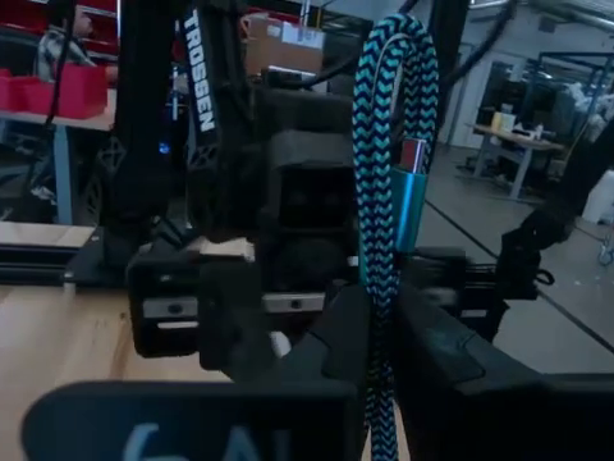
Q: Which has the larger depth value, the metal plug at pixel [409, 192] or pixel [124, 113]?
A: pixel [124, 113]
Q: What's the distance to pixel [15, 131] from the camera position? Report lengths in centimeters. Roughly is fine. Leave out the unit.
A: 268
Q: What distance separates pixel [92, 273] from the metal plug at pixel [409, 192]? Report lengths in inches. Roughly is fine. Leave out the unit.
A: 20
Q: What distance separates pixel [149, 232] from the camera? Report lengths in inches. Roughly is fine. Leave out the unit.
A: 22
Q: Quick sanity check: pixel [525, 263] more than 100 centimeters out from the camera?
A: No.
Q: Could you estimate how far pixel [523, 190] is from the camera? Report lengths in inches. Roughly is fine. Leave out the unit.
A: 185
